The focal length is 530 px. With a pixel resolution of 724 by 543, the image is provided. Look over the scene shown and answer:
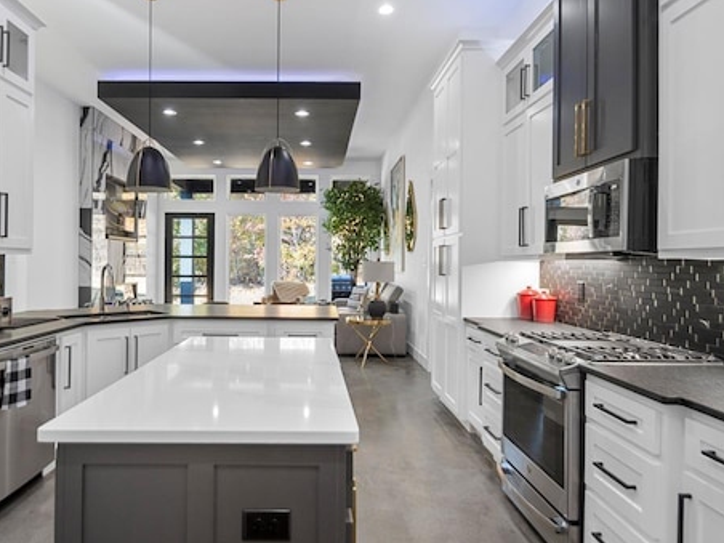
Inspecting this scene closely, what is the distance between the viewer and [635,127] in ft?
7.56

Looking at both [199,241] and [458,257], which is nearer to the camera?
[458,257]

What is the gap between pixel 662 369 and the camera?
2.22m

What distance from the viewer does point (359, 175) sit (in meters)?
10.1

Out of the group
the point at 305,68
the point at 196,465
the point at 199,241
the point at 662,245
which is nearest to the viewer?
the point at 196,465

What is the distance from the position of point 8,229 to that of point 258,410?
228 centimetres

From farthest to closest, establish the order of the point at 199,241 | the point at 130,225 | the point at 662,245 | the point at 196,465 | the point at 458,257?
the point at 199,241
the point at 130,225
the point at 458,257
the point at 662,245
the point at 196,465

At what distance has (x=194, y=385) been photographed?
68.0 inches

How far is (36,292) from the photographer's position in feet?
17.0

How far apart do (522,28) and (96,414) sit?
4.21 metres

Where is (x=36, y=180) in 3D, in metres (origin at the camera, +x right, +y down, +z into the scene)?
(-3.42, -0.96, 5.14)

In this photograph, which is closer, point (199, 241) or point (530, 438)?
point (530, 438)

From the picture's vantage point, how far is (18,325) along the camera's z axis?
9.98 ft

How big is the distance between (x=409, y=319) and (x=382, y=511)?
4.81 meters

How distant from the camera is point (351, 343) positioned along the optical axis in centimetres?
715

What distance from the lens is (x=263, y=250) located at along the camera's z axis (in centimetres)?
979

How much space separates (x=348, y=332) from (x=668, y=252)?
519 cm

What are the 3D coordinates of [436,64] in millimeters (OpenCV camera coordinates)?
(724, -2067, 5317)

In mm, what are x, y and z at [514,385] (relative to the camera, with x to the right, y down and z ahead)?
(795, 599, 2906)

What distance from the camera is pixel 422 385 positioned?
5.63m

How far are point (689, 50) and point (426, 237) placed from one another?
4545mm

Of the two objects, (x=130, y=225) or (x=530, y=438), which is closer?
(x=530, y=438)

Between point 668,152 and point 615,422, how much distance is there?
1.06 meters
